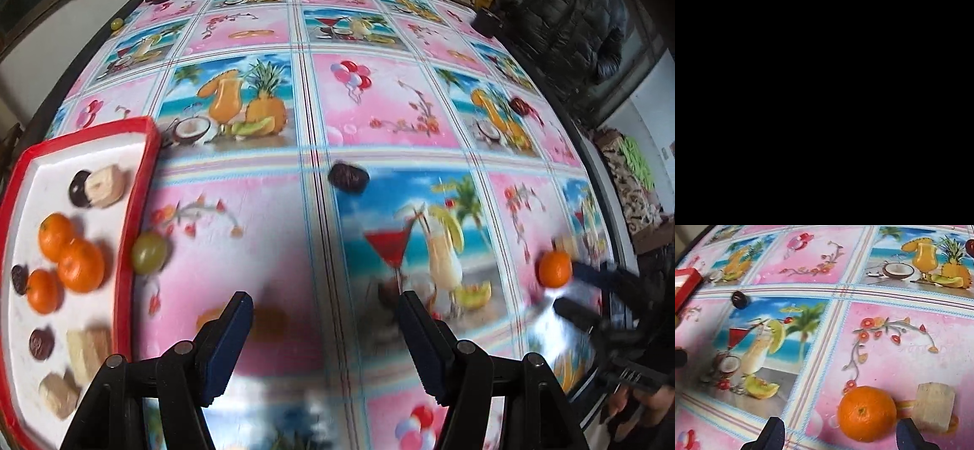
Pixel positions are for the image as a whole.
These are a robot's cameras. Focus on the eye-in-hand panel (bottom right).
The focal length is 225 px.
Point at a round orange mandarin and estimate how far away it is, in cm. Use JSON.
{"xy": [867, 413], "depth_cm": 12.6}
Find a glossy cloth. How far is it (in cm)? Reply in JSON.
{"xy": [907, 339], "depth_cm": 17.8}
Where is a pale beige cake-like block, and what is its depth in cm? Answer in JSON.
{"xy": [936, 406], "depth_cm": 12.4}
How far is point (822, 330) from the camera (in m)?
0.201
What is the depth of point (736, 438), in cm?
16.6
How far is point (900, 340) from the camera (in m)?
0.179
